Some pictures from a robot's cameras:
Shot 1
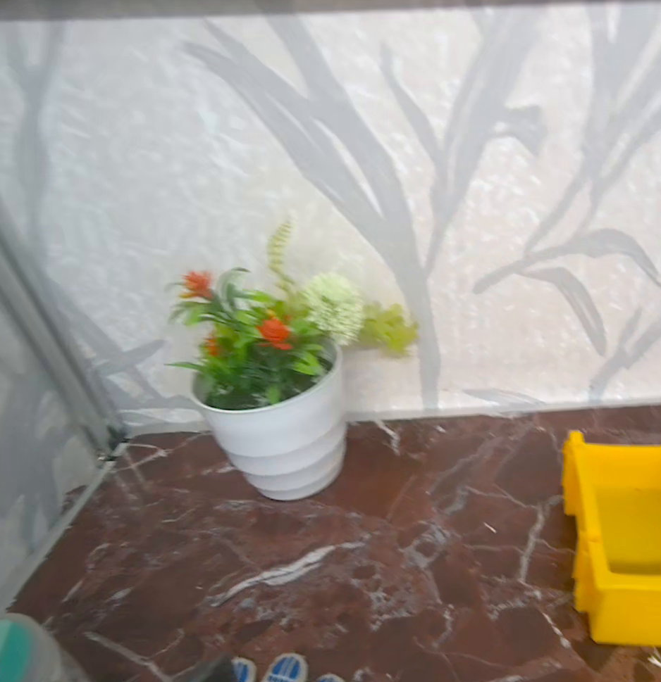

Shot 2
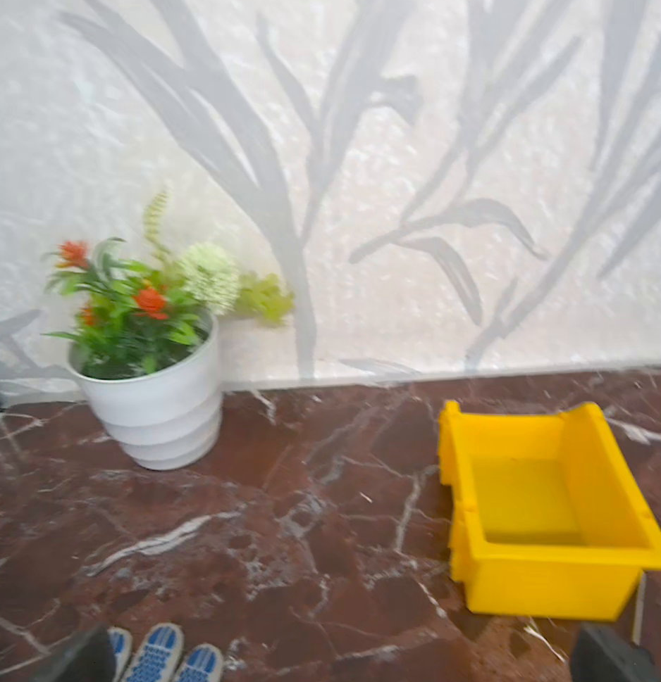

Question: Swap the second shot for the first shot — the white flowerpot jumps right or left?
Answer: right

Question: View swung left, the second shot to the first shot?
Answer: yes

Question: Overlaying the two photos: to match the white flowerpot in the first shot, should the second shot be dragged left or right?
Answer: right

